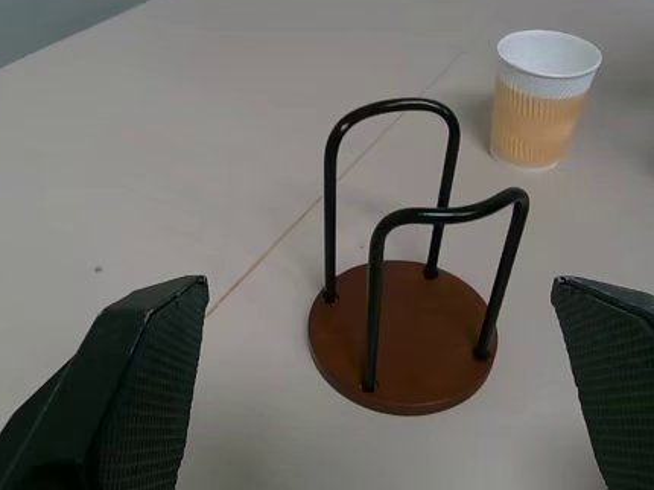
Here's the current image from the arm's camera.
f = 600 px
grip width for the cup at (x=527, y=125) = 0.06 meters
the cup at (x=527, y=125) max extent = 0.10 meters
